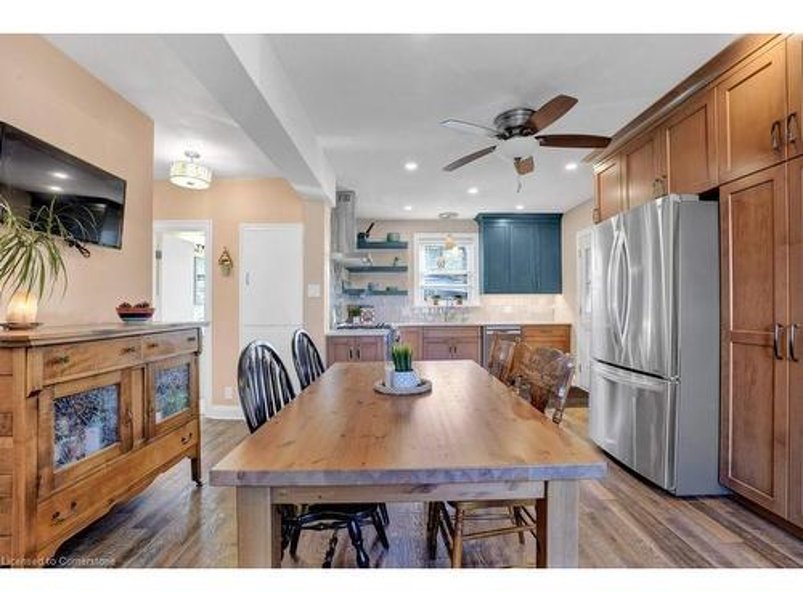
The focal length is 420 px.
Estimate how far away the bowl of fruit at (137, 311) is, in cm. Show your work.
Opposite edges: (116, 311), (154, 311)
Actual size ≈ 22.1 cm
Size in the image = 154 - 116 = 38 px
Depth = focal length × actual size / size in the image = 420 × 22.1 / 38 = 244.3 cm
